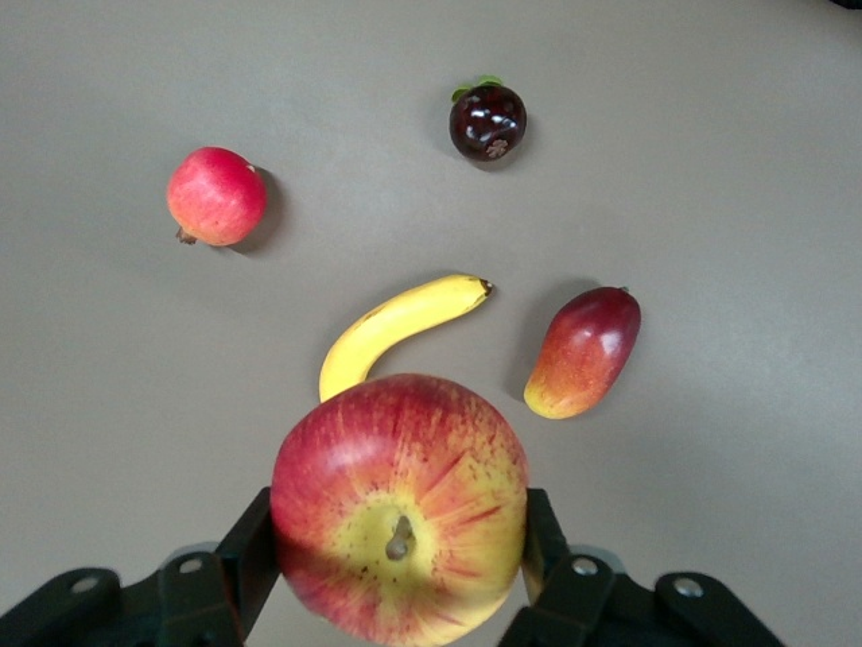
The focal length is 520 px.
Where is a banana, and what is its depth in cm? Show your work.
Position in the image: (438, 302)
Endpoints: (319, 376), (473, 276)
Span in pixels = sqrt((473 - 319)^2 + (376 - 276)^2) = 184 px
Real span: about 15.8 cm
Distance from the camera = focal length * real span / span in pixels = 520 * 15.8 / 184 = 44.7 cm
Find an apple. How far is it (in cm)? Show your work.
Position in the image: (399, 495)
Endpoints: (272, 510), (525, 510)
Span in pixels = 525 - 272 = 253 px
Real span: about 6.6 cm
Distance from the camera = focal length * real span / span in pixels = 520 * 6.6 / 253 = 13.6 cm
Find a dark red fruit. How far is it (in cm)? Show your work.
Position in the image: (489, 115)
Endpoints: (488, 84), (488, 161)
Span in pixels = 161 - 84 = 77 px
Real span: about 5.6 cm
Distance from the camera = focal length * real span / span in pixels = 520 * 5.6 / 77 = 37.8 cm
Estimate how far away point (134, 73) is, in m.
0.474
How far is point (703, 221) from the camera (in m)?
0.435
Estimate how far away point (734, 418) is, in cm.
45.1
